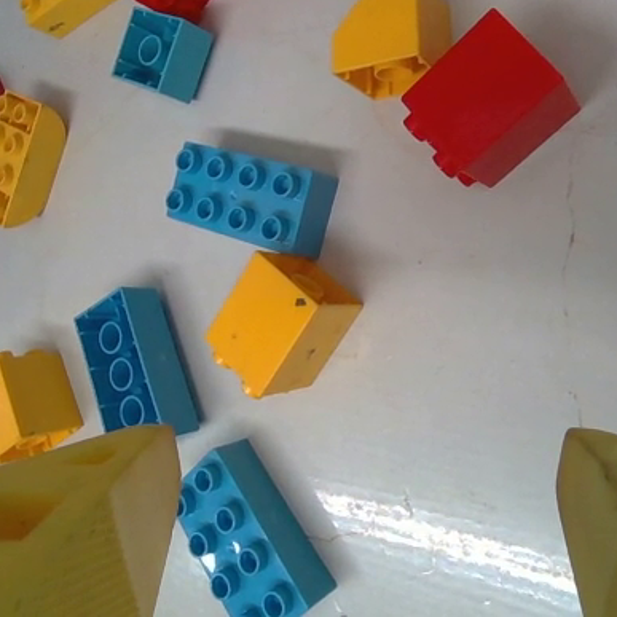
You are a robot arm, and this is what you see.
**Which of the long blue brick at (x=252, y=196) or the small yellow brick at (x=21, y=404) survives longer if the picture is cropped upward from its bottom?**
the long blue brick

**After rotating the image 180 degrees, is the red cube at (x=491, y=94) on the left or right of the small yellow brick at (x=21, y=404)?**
left

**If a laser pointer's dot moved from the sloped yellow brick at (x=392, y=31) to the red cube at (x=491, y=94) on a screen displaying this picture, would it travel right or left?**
right

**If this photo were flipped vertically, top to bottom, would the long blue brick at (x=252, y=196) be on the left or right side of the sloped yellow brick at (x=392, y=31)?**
left

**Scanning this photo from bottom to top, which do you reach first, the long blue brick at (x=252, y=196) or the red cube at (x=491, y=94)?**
the long blue brick

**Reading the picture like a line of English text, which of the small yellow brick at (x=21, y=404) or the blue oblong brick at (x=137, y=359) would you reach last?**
the blue oblong brick

